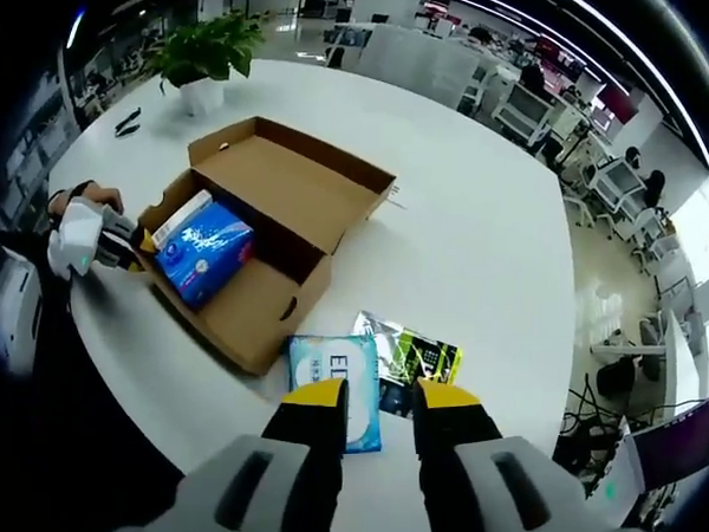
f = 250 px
From the look of it, the surface at (410, 218) is 44.3 cm from the camera.
The estimated depth of the surface at (272, 225) from the camera is 30.0 cm.
Behind the surface at (389, 316), at a greater camera distance, sits the surface at (310, 78), by 38.7 cm.
The camera sees the surface at (304, 70) at a depth of 78.6 cm.
Of the surface at (415, 90) and the surface at (316, 274), the shallower in depth is the surface at (316, 274).
The surface at (272, 225) and the surface at (304, 70) are 91.3 cm apart.
